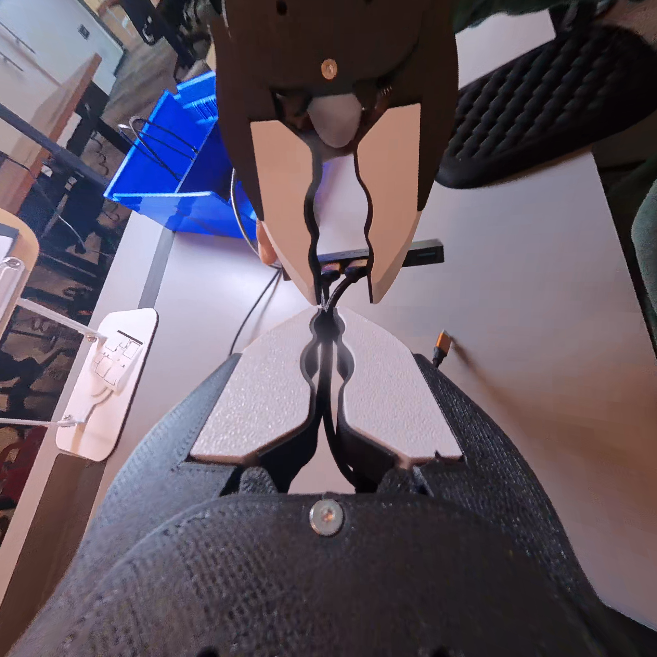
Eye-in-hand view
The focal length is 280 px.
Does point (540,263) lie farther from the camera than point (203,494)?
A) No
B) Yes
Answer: B) Yes
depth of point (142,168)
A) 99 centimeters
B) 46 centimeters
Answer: B) 46 centimeters
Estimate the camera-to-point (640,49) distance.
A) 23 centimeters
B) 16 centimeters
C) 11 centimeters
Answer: A) 23 centimeters
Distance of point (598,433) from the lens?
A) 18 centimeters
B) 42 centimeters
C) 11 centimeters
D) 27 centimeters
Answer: A) 18 centimeters
